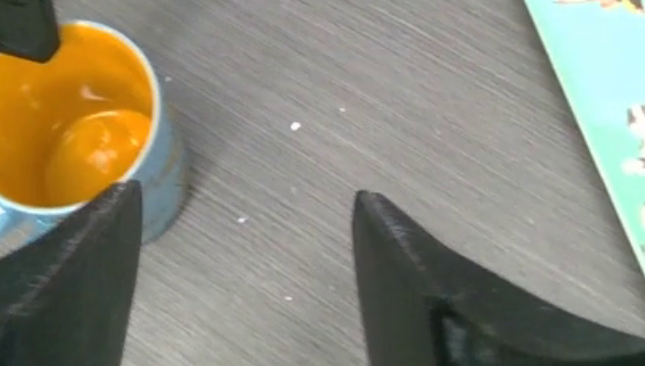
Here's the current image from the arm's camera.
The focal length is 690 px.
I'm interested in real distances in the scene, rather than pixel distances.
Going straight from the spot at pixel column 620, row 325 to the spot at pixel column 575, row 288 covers 0.028 m.
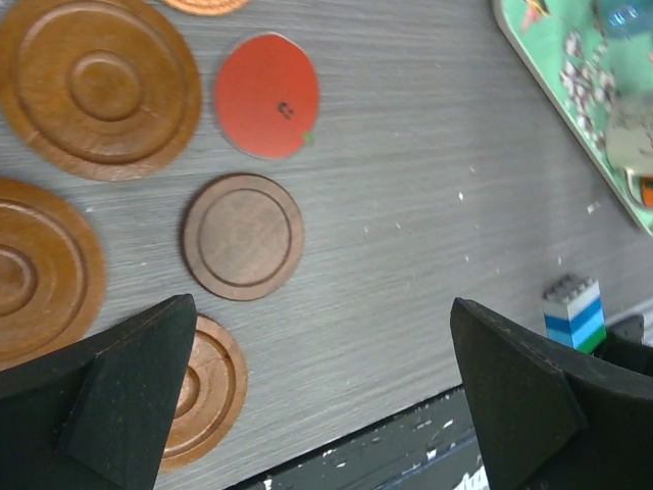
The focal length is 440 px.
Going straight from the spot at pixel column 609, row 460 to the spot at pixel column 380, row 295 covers 0.318 m.
